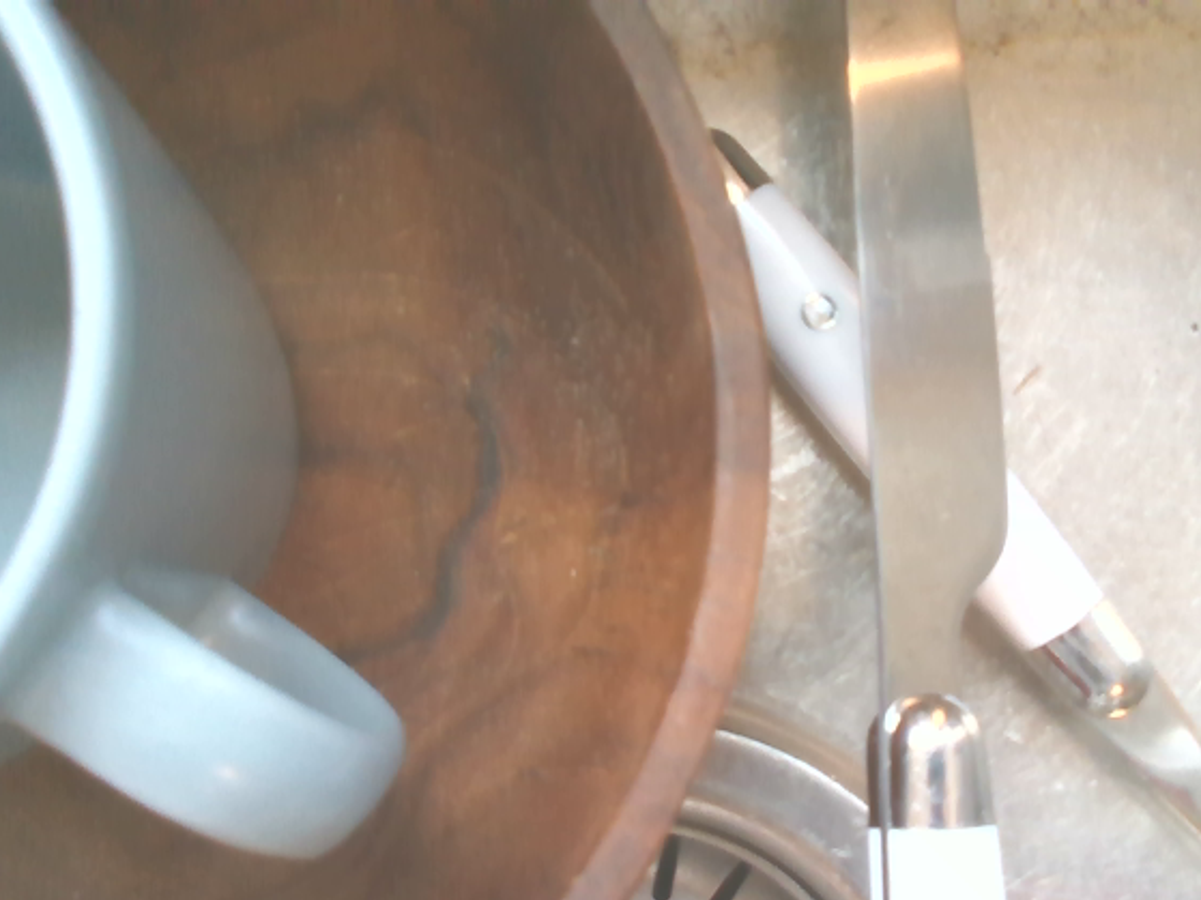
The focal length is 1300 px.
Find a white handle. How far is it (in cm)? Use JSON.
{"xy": [222, 718], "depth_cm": 10.7}
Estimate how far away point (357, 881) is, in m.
0.17
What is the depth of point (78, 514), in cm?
9.9
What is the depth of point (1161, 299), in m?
0.18
